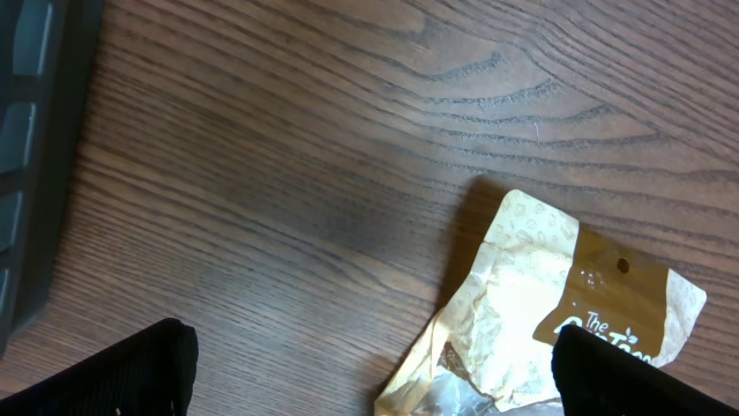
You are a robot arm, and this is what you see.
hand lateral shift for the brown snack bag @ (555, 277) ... Right by 0.086 m.
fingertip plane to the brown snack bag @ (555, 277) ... 0.070 m.
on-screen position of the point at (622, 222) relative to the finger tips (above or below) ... Above.
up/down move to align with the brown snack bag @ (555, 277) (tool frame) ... Down by 0.032 m.
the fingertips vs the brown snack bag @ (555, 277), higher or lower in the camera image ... Lower.
